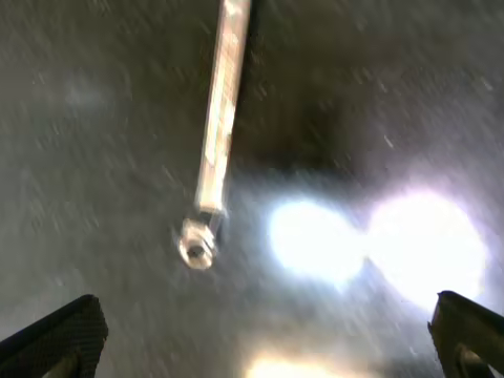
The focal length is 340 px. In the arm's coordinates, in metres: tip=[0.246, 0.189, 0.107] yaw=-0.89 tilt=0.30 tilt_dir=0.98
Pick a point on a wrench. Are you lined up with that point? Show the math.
Wrench: pixel (216, 126)
Going straight down, the gripper lands at: (287, 223)
Offset right in the image ~ -0.040 m
Offset up in the image ~ 0.053 m
Image right, in the arm's axes = (cos(yaw), sin(yaw)) = (cos(-0.89), sin(-0.89)) = (0.629, -0.777)
Image up, in the arm's axes = (-sin(yaw), cos(yaw)) = (0.777, 0.629)
Move = offset right * image right + offset up * image up = -0.040 * (0.629, -0.777) + 0.053 * (0.777, 0.629) = (0.016, 0.064) m
Target = tip + move = (0.246, 0.189) + (0.016, 0.064) = (0.262, 0.253) m
Distance to move = sqrt(0.016**2 + 0.064**2) = 0.066 m
Lined up (within 0.02 m)? 0.066 >= 0.02, so no
